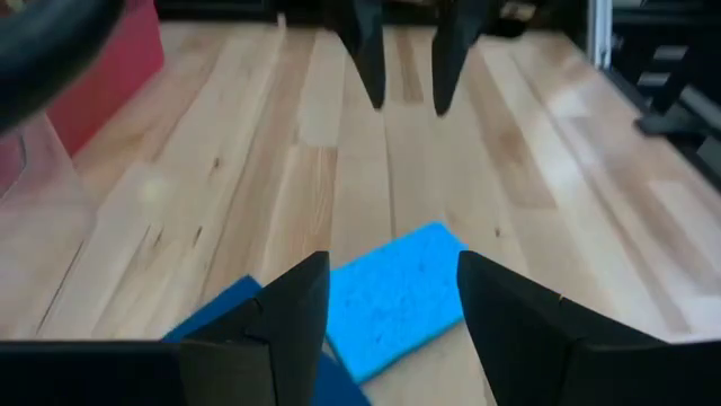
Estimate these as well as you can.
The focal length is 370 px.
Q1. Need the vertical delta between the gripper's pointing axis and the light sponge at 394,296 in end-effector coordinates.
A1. 2.6 inches down

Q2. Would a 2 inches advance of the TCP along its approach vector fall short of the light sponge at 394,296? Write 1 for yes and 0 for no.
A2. 1

